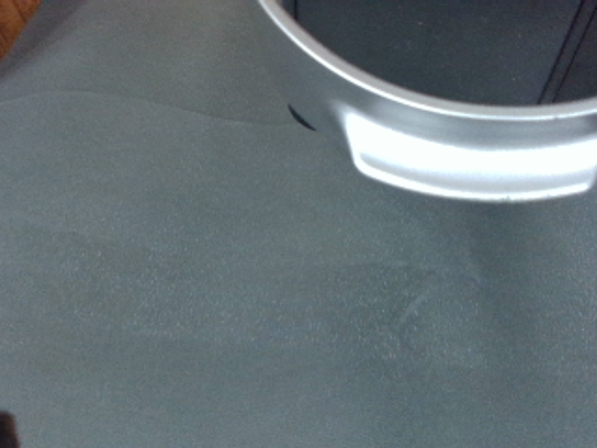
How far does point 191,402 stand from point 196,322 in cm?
4.8

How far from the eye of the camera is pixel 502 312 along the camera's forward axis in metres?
0.341

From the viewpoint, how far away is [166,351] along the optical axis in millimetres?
334

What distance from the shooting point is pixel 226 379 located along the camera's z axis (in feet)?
1.060

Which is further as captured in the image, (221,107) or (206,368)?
(221,107)

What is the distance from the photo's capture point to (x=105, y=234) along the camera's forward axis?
378 millimetres

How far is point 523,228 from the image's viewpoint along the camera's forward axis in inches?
14.78

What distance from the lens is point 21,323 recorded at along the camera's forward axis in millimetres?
345

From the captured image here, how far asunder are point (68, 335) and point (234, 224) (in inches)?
4.75

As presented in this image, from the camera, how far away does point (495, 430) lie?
304mm

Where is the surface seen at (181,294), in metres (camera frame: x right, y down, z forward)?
(-0.078, 0.044, 0.354)

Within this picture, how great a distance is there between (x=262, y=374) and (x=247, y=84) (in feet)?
0.789

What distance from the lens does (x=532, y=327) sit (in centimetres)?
33.7

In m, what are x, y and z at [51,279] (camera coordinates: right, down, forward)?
(-0.161, 0.035, 0.361)

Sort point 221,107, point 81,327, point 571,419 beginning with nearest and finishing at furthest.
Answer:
point 571,419 < point 81,327 < point 221,107

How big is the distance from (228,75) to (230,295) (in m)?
0.201

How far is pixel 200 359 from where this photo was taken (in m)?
0.330

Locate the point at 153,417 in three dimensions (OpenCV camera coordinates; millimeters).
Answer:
(-84, 106, 314)

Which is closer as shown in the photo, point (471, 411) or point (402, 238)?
point (471, 411)

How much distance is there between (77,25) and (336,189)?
0.291m

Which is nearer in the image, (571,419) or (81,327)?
(571,419)

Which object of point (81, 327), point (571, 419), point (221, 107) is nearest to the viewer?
point (571, 419)

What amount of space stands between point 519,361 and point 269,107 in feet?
0.839
